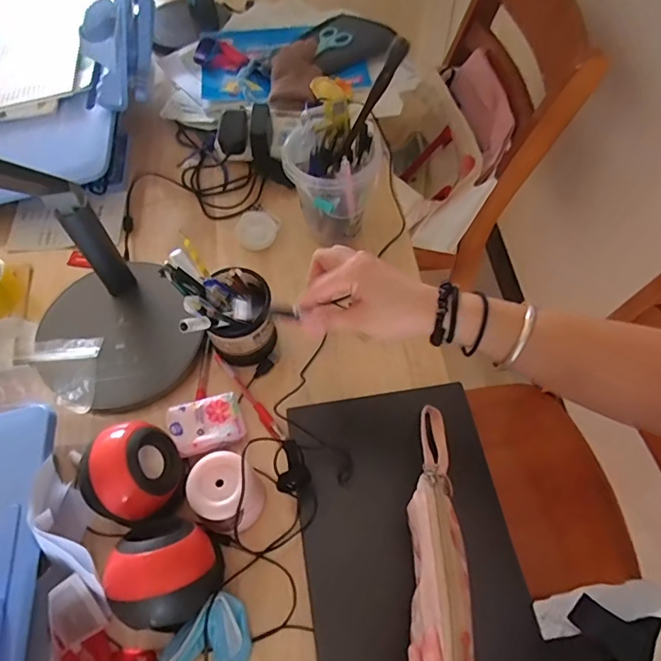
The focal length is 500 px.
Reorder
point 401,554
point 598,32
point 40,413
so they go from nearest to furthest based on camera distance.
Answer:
point 40,413
point 401,554
point 598,32

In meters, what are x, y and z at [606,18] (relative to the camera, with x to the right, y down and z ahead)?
(0.504, -0.570, 0.908)

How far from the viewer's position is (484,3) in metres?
1.08

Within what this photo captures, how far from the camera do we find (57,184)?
19.77 inches

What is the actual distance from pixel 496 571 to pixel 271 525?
0.842ft

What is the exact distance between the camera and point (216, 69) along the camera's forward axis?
941mm

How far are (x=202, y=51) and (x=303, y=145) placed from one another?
457 millimetres

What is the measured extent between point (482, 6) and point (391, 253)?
2.373 feet

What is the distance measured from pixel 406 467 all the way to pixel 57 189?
492 mm

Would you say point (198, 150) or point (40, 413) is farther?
point (198, 150)

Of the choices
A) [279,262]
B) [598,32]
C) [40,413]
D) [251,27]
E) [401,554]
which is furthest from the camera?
[251,27]

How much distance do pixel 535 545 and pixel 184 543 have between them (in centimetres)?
66.9

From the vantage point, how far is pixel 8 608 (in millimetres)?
442

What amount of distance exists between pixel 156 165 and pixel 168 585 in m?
0.67

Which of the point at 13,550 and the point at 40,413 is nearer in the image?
the point at 13,550

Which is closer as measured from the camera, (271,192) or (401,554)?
(401,554)

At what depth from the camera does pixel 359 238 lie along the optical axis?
2.446 feet

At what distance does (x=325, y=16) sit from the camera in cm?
101.3

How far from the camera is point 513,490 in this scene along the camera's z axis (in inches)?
36.51

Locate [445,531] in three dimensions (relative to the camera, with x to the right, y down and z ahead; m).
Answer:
(0.096, 0.169, 0.418)

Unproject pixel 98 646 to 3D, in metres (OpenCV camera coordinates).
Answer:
(-0.226, 0.308, 0.485)

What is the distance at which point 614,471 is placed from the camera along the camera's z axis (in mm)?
1043

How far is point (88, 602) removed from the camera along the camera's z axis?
48.0 centimetres
